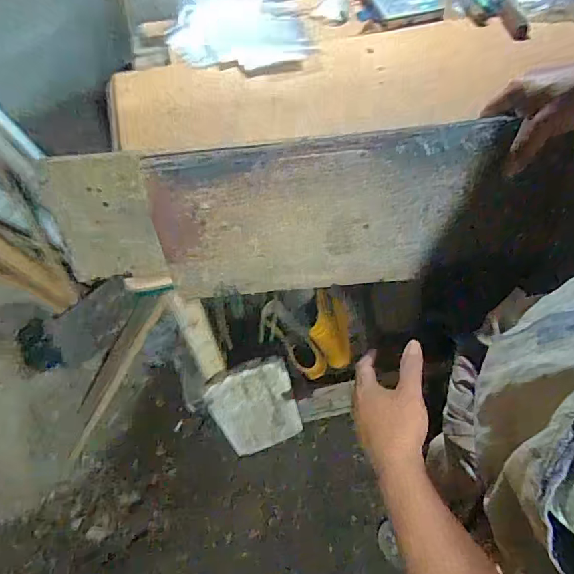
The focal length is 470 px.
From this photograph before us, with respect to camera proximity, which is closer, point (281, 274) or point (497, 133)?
point (497, 133)

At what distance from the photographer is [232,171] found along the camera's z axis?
554 millimetres

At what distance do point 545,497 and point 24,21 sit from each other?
133.7 cm

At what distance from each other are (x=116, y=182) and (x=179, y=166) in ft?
0.321

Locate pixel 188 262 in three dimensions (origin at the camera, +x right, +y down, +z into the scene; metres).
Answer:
(-0.126, -0.029, 0.621)

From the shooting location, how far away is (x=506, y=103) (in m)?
0.509

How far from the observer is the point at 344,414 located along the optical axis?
54.97 inches

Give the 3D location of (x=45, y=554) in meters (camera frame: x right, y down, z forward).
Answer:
(-0.705, 0.788, 1.354)

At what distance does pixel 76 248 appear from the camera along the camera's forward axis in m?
0.651

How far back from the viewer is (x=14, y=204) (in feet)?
4.651

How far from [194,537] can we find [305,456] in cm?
37.5

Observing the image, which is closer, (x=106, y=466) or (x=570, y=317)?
(x=570, y=317)

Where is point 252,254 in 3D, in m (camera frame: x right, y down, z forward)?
(-0.043, -0.038, 0.608)

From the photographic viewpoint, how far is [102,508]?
1.420 m

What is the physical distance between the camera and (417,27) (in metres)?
1.049

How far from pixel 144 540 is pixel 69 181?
42.64 inches

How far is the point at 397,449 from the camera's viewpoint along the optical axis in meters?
0.445

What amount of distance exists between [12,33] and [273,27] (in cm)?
58.9

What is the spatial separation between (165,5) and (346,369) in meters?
1.092

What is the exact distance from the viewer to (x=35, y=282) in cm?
154.6

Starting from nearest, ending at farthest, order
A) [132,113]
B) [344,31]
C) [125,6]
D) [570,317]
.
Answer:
[570,317]
[132,113]
[344,31]
[125,6]

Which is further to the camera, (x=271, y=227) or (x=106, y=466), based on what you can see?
(x=106, y=466)

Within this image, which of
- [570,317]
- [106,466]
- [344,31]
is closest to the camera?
[570,317]
